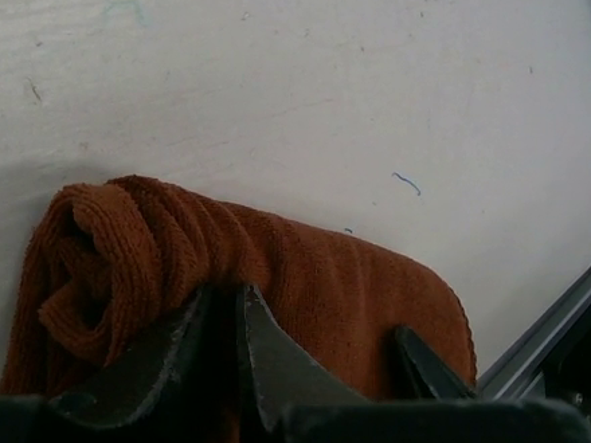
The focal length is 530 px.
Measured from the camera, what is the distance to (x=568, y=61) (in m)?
0.356

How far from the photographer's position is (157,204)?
133 millimetres

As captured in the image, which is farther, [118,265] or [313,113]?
[313,113]

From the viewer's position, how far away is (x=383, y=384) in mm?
174

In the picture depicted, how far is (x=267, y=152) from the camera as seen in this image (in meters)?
0.192

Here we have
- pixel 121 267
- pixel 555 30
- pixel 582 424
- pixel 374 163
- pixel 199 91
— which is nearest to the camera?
pixel 582 424

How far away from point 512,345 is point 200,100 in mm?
268

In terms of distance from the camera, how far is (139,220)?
128mm

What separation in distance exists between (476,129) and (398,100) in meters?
0.070

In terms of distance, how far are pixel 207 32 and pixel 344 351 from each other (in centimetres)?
11.1

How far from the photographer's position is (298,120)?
0.658 ft

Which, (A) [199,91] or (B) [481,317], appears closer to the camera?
(A) [199,91]

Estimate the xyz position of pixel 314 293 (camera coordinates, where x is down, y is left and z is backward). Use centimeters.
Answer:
(2.2, -0.6, -16.0)

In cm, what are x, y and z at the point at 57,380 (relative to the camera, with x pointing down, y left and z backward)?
(4.1, 6.1, -13.1)

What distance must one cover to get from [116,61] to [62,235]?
0.055 metres

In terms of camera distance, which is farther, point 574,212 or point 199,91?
point 574,212

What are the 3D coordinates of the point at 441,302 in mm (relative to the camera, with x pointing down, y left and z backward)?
(31, -55, -203)

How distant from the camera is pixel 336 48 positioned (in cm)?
21.0

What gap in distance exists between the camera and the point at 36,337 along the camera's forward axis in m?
0.131

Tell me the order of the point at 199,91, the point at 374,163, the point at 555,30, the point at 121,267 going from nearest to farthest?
the point at 121,267
the point at 199,91
the point at 374,163
the point at 555,30

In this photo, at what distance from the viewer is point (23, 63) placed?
0.132 metres

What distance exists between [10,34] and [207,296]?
8.6cm

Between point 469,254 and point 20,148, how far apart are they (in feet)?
0.779
